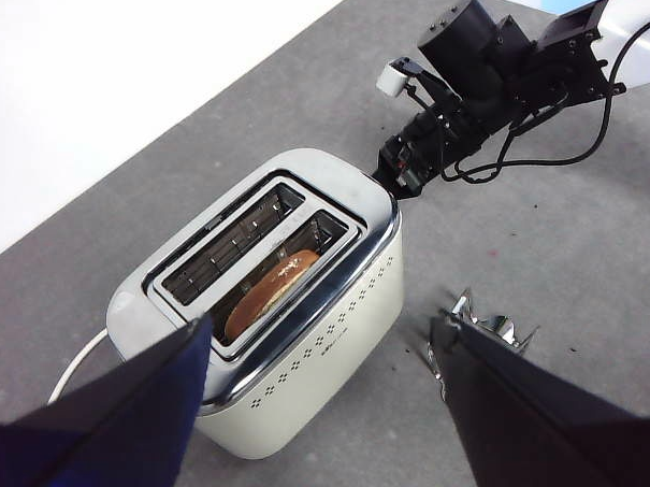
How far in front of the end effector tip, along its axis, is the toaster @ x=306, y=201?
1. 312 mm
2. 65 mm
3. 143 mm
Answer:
1. 312 mm
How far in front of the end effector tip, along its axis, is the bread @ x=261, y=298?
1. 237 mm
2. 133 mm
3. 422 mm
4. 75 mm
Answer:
1. 237 mm
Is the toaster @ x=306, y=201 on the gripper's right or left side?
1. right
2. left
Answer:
2. left
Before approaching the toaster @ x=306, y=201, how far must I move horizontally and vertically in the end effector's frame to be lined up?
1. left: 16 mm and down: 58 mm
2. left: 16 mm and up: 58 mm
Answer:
1. left: 16 mm and down: 58 mm
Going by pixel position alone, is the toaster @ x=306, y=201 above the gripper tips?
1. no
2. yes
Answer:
2. yes
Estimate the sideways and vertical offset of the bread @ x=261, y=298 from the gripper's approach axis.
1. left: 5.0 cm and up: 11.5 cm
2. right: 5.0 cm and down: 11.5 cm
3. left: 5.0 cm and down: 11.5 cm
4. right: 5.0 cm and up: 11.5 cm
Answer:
3. left: 5.0 cm and down: 11.5 cm
